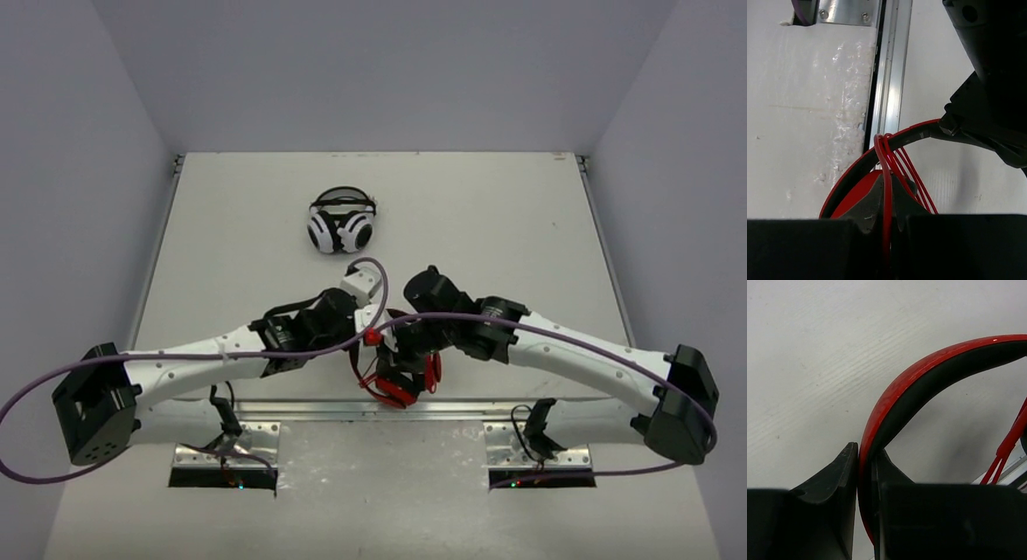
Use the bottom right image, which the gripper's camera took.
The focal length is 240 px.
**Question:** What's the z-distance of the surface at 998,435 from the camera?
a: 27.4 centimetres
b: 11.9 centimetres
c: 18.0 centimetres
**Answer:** a

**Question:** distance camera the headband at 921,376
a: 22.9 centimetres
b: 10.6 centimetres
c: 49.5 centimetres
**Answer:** b

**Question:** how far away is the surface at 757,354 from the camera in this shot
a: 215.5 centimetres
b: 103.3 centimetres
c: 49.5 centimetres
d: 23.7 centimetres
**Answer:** d

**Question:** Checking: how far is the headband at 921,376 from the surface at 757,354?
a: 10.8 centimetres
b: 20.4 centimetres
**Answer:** b

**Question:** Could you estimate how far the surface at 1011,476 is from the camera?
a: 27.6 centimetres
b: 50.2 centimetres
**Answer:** a

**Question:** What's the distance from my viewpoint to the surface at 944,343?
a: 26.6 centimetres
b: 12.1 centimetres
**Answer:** a

